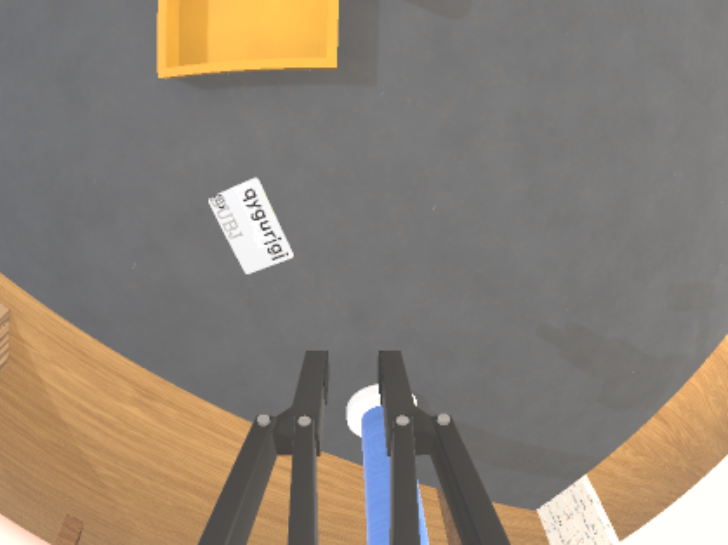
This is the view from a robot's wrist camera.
estimated depth of the card ... 355 millimetres
approach-axis distance from the jaw tips to the spot at [238, 157] ... 196 millimetres
sideways and up-down fingertip shift to the card ... 96 millimetres to the left and 1 millimetre up
